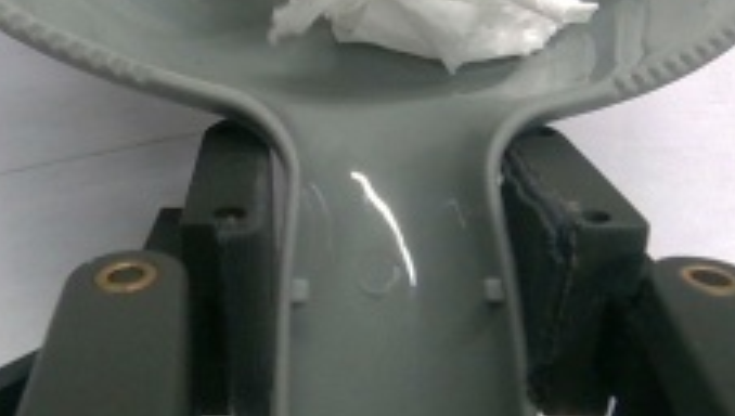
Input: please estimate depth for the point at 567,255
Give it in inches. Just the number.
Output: 3.0
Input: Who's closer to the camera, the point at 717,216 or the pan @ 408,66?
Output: pan @ 408,66
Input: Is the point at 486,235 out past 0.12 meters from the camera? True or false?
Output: False.
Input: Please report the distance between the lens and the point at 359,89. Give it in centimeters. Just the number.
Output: 11.3
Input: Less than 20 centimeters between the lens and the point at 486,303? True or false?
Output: True.
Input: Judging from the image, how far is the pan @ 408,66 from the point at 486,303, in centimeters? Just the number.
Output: 4.9
